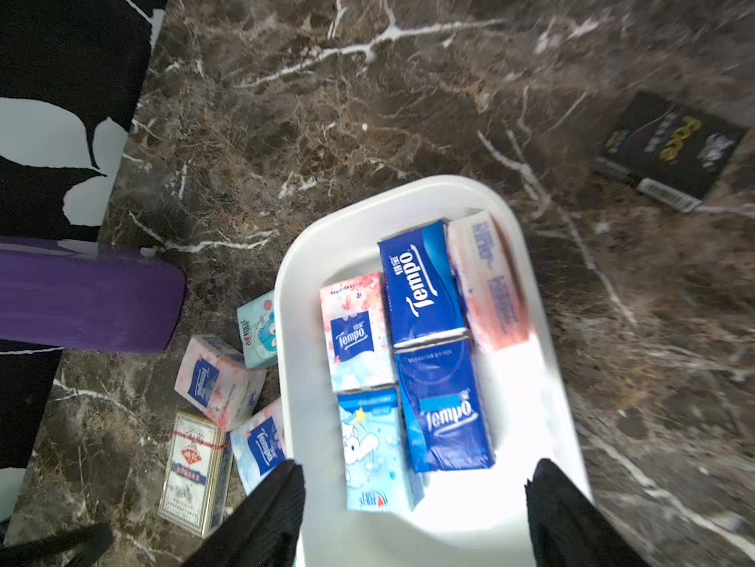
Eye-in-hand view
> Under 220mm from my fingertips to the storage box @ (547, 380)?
Yes
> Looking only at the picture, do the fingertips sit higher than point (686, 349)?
No
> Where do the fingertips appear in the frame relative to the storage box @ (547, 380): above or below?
Below
